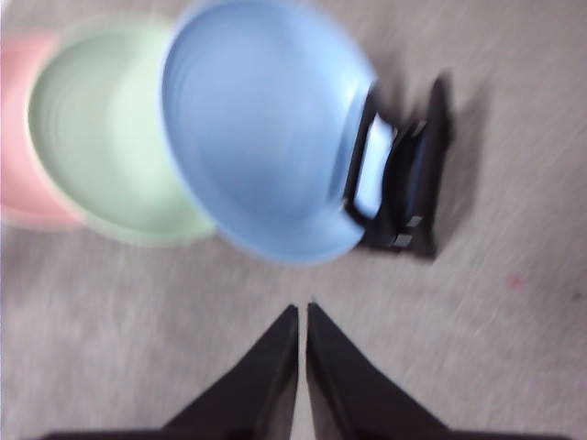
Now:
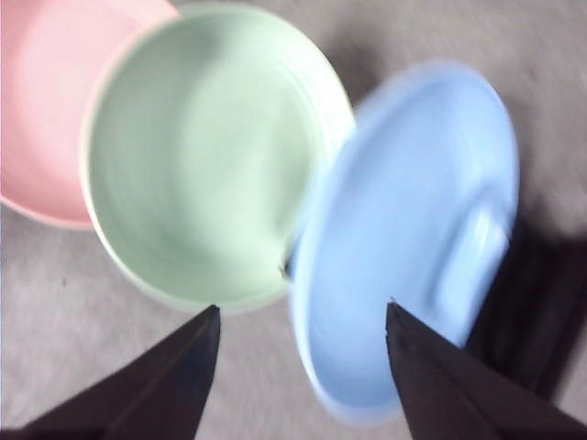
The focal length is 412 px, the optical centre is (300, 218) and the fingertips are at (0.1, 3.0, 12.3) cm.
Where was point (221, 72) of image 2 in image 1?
[132, 72]
